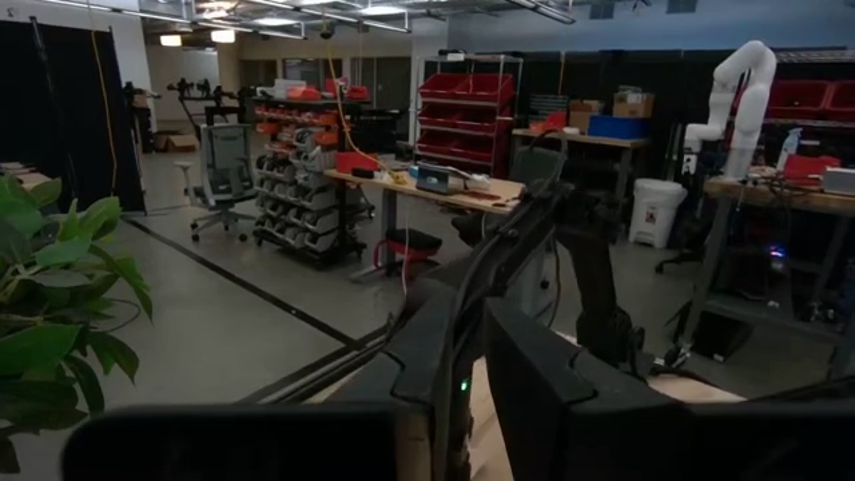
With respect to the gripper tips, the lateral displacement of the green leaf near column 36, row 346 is 8.5 inches left.
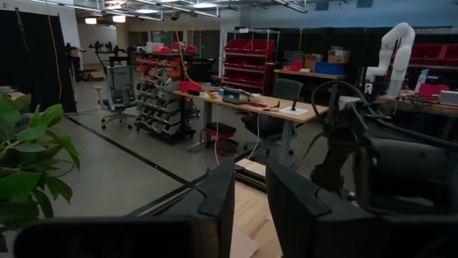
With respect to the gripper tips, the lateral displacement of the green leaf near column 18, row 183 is 8.5 inches left.
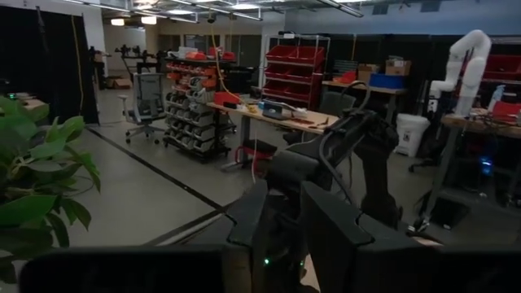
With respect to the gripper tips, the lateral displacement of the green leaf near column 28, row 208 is 8.1 inches left.
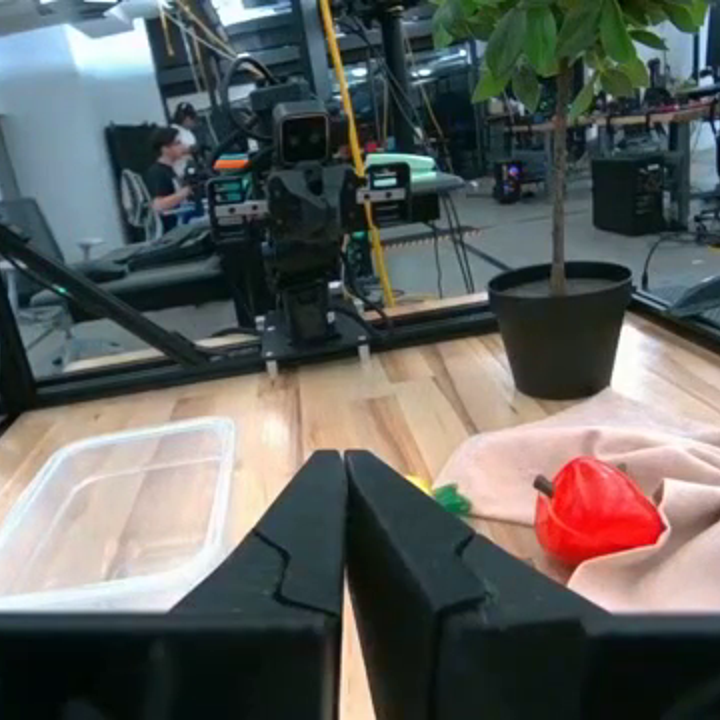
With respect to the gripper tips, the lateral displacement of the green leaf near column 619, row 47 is 8.3 inches right.
